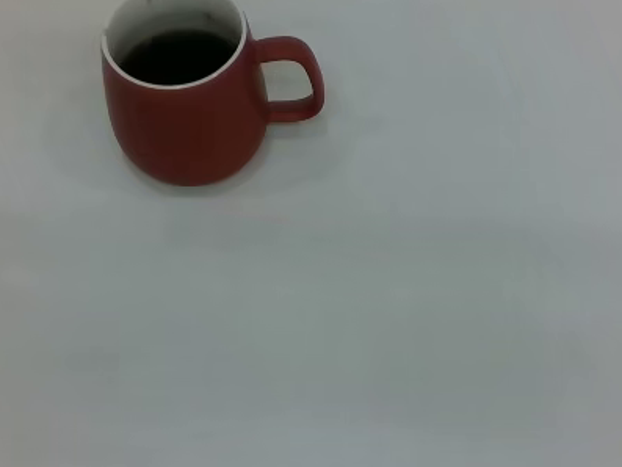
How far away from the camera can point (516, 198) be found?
57.6 cm

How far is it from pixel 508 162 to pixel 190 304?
213mm

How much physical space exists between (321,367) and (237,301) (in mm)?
63

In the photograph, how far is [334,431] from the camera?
0.494 metres

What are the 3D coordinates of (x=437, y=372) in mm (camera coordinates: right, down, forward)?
(69, 75, 513)

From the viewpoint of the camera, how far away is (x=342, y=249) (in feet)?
1.825

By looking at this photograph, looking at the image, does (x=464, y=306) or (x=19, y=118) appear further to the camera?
(x=19, y=118)

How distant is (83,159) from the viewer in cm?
59.1

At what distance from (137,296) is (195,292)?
0.033 metres

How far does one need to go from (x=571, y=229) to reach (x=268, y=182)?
7.10 inches

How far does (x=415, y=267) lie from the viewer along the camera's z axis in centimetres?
55.0

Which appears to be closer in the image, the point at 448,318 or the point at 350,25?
the point at 448,318

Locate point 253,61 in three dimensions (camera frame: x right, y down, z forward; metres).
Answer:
(-0.033, -0.096, 0.544)

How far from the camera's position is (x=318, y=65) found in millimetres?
571

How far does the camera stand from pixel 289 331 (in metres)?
0.526

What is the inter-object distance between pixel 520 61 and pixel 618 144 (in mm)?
85

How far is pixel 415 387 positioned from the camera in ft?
1.668

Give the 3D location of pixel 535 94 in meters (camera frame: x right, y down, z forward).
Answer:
(0.142, -0.087, 0.619)

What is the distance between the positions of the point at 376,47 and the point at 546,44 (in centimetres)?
11.0

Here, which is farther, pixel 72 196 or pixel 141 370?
pixel 72 196

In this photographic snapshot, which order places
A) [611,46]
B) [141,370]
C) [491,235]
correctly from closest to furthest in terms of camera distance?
[141,370]
[491,235]
[611,46]

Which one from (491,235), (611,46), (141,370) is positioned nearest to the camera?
(141,370)

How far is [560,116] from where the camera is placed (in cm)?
61.0
